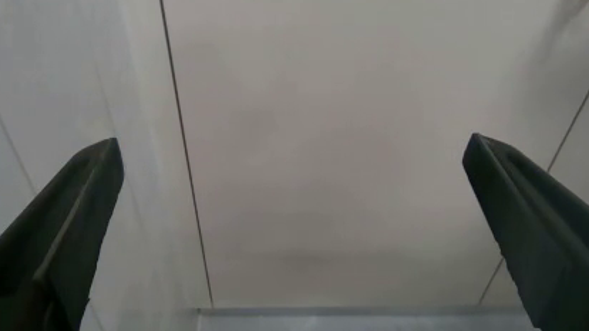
Input: What depth would a depth sensor at the camera report for the surface at 359,135? Give it in millimeters. Tell me briefly.
Output: Approximately 542mm.
Input: From where this photo was taken, how far away is the surface at 49,156? Give it in millimeters. Tell me briefly.
Output: Estimated at 270mm.
Input: Estimate the camera's range to the surface at 276,26. Give it in millimeters. Tell me briefly.
Output: Estimated at 450mm.
